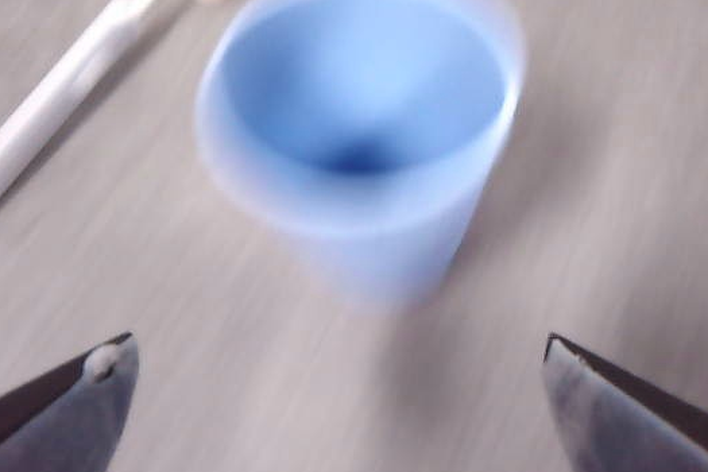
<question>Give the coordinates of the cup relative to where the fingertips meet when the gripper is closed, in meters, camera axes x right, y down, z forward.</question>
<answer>(0.006, -0.076, 0.078)</answer>
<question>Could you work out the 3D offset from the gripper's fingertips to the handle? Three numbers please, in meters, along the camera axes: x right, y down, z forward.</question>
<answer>(-0.151, -0.073, 0.157)</answer>
